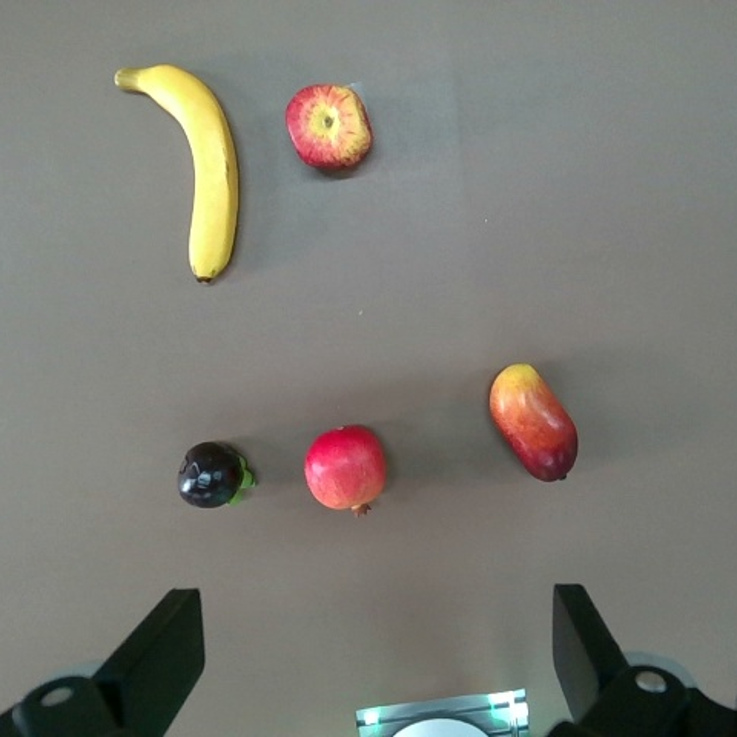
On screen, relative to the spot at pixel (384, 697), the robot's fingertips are higher.
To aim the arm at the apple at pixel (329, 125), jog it 0.064 m to the left and 0.238 m up.
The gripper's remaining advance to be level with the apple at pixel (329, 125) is 0.344 m.
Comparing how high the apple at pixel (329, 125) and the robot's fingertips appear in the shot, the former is higher.
